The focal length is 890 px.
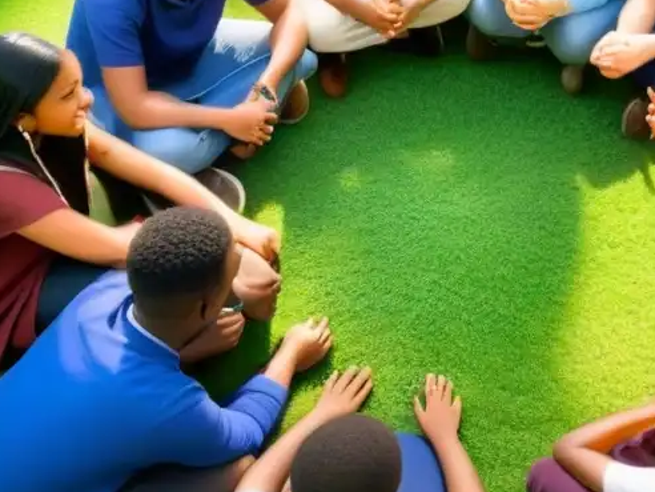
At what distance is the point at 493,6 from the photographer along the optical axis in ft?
10.6

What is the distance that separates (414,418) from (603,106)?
58.3 inches

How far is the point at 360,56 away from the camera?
3521 millimetres

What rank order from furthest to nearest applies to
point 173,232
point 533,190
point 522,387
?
1. point 533,190
2. point 522,387
3. point 173,232

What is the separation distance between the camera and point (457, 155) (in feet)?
10.2

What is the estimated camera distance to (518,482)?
232cm

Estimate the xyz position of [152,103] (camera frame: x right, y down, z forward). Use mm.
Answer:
(-538, -449, 2872)

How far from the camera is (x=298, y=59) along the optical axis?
314cm

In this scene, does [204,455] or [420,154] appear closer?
[204,455]

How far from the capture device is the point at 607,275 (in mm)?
2710

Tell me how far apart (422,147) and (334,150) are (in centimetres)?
31

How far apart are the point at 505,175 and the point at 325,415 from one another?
1.14 meters

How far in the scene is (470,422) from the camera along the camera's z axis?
8.00 feet

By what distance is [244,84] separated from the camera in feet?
10.2

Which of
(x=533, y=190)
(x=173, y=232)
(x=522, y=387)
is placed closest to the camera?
(x=173, y=232)

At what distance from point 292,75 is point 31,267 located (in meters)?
1.12

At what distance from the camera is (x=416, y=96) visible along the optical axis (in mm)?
3334

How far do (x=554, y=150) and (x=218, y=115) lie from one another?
117 centimetres

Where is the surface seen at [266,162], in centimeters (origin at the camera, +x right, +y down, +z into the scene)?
(-21, -30, 317)

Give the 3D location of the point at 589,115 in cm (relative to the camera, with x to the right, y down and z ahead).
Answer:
(97, -49, 319)

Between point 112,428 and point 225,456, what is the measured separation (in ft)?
0.98

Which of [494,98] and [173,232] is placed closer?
[173,232]

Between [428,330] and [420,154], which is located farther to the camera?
[420,154]
